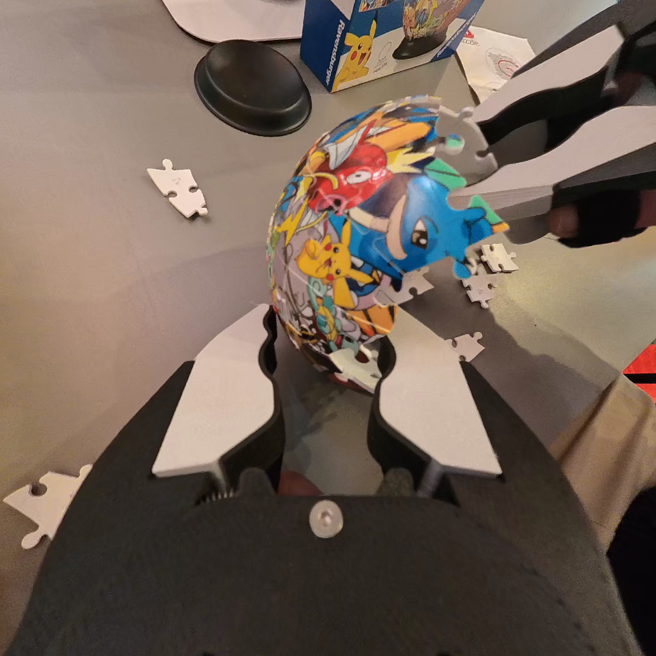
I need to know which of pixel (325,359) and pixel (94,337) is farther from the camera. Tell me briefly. Looks like pixel (94,337).
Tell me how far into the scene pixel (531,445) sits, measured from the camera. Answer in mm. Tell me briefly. 65 mm.
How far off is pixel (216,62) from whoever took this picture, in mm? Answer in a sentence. I'd say 205 mm.
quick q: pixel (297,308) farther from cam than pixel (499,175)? no
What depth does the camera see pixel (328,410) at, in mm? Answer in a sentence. It's roughly 168 mm from the lens.
